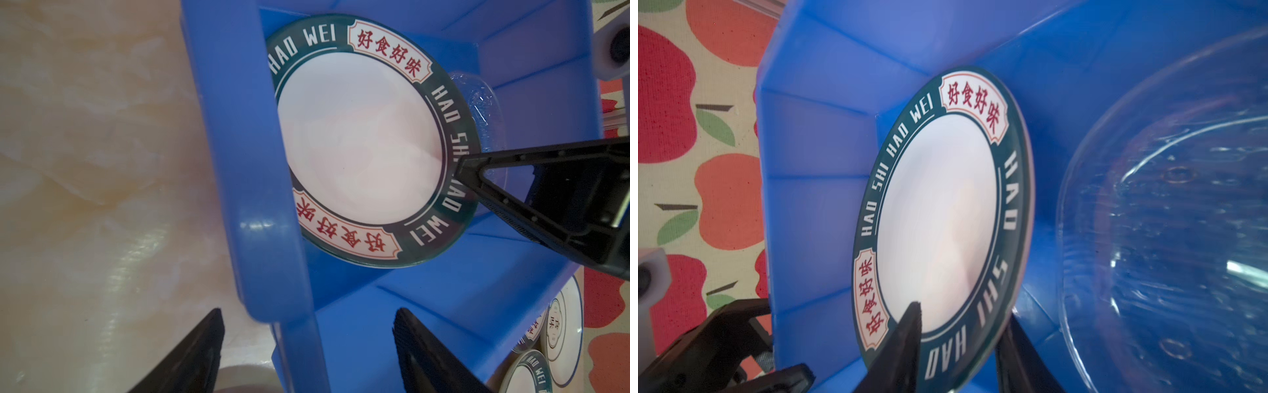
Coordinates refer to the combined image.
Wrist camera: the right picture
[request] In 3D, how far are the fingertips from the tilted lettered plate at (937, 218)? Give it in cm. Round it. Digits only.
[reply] 6
